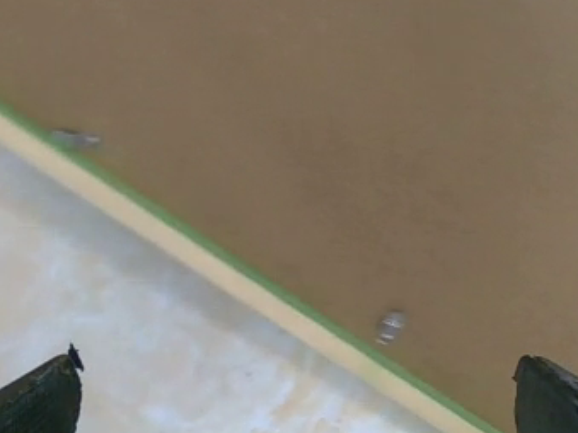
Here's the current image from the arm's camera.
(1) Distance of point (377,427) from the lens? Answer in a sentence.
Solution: It's 40.8 centimetres away.
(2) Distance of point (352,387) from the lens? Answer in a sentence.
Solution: It's 41.2 centimetres away.
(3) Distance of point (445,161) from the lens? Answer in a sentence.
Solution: It's 32.5 centimetres away.
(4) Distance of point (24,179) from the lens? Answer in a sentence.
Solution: It's 42.8 centimetres away.
